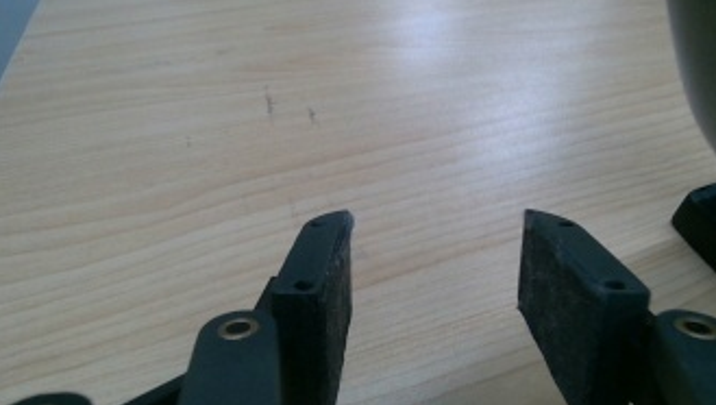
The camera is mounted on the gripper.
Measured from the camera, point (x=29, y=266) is 18.6 cm away.
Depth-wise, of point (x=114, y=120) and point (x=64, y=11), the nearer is point (x=114, y=120).
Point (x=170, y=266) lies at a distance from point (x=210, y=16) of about 23.7 cm.
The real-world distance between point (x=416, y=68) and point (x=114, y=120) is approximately 17.0 cm.
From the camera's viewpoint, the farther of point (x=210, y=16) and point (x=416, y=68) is point (x=210, y=16).
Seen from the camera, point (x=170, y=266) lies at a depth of 18.2 cm.
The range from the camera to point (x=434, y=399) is 13.7 cm.
